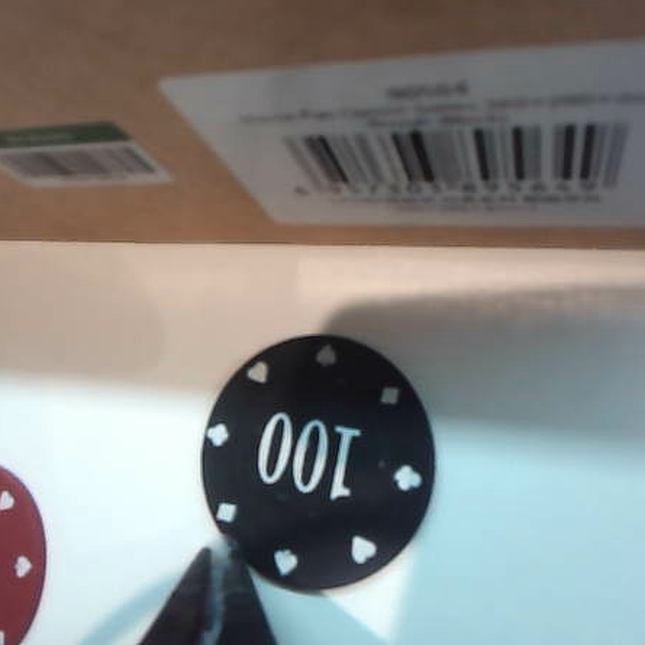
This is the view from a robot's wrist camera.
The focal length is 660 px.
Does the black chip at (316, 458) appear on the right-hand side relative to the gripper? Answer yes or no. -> yes
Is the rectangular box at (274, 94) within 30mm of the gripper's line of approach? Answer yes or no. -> no
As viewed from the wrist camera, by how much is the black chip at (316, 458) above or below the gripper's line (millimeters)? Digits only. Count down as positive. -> -3
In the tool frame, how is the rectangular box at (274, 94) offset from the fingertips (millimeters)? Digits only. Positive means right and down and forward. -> 8, -62, 13
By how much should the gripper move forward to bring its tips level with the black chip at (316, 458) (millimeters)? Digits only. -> 16
